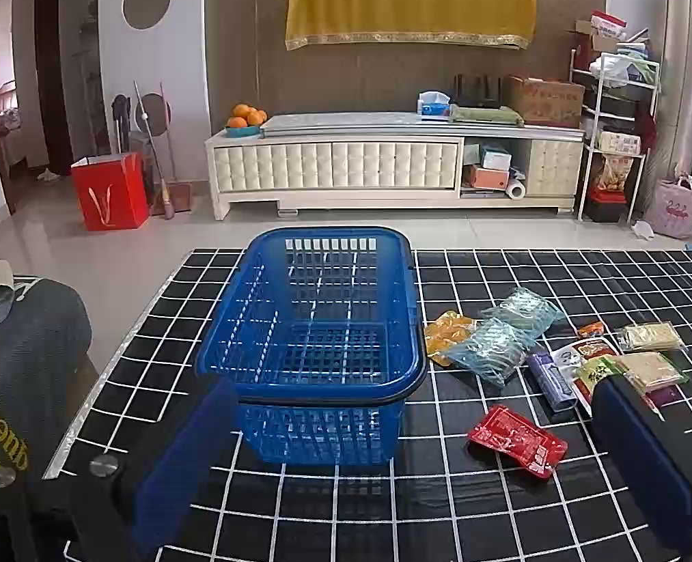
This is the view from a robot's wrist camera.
Question: How far into the scene is the storage rack at (596, 116), counting from the camera? No need to be exact. Answer in a sentence.
Answer: The camera sees the storage rack at (596, 116) at a depth of 1.5 meters.

Question: Give me the range from the camera to the black grid-patterned table at (406, 511). No need to be exact. Answer in a sentence.
Answer: The camera is separated from the black grid-patterned table at (406, 511) by 0.3 meters.

Question: I need to know: is the red packet at (516, 440) nearer the camera than the red bag at (108, 194) is? Write 1 for yes and 0 for no.
Answer: 1

Question: Which of the white TV cabinet at (392, 170) and the empty blue plastic basket at (315, 341) is at the front, depth-wise? Answer in a sentence.
Answer: Of the white TV cabinet at (392, 170) and the empty blue plastic basket at (315, 341), the shallower in depth is the empty blue plastic basket.

Question: How far is the spot at pixel (502, 149) from me, looking through this camera? No need to be exact. Answer in a sentence.
Answer: The distance between the lens and the spot at pixel (502, 149) is 1.7 meters.

Question: Estimate the camera's range to the spot at pixel (437, 289). No need to be exact. Answer in a sentence.
Answer: From where the picture was taken, the spot at pixel (437, 289) is about 0.6 meters away.

Question: how far away is the spot at pixel (169, 86) from the camera in this shot
No need to be exact. Answer in a sentence.
Answer: Measured from the camera, the spot at pixel (169, 86) is 1.8 meters away.

Question: What's the depth of the spot at pixel (438, 400) in this frame? No need to be exact. Answer in a sentence.
Answer: The camera depth at the spot at pixel (438, 400) is 0.4 meters.

